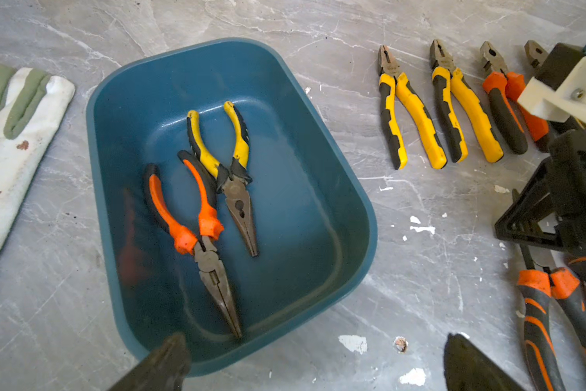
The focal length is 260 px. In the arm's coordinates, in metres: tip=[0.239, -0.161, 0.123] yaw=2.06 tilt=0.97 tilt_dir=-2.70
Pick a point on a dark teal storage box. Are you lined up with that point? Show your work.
Dark teal storage box: at (316, 232)
Going straight down, the gripper lands at: (302, 350)
Error right in the image ≈ 0.012 m
Error up in the image ≈ 0.088 m
Image right, in the arm's axes = (cos(yaw), sin(yaw)) = (cos(2.06), sin(2.06)) = (-0.470, 0.883)
Image up, in the arm's axes = (-sin(yaw), cos(yaw)) = (-0.883, -0.470)
Move = error right × image right + error up × image up = 0.012 × (-0.470, 0.883) + 0.088 × (-0.883, -0.470) = (-0.083, -0.031) m
Target = tip + move = (0.239, -0.161) + (-0.083, -0.031) = (0.156, -0.192) m
Length of the move = √((-0.083)² + (-0.031)²) = 0.089 m
Lined up (within 0.02 m)? 0.089 ≥ 0.02, so no
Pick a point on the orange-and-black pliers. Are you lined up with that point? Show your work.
Orange-and-black pliers: at (194, 245)
Going straight down, the gripper lands at: (302, 350)
Error right in the image ≈ -0.089 m
Error up in the image ≈ 0.071 m
Image right, in the arm's axes = (cos(yaw), sin(yaw)) = (cos(2.06), sin(2.06)) = (-0.470, 0.883)
Image up, in the arm's axes = (-sin(yaw), cos(yaw)) = (-0.883, -0.470)
Move = error right × image right + error up × image up = -0.089 × (-0.470, 0.883) + 0.071 × (-0.883, -0.470) = (-0.021, -0.112) m
Target = tip + move = (0.239, -0.161) + (-0.021, -0.112) = (0.218, -0.273) m
Length of the move = √((-0.021)² + (-0.112)²) = 0.114 m
Lined up (within 0.02 m)? 0.114 ≥ 0.02, so no
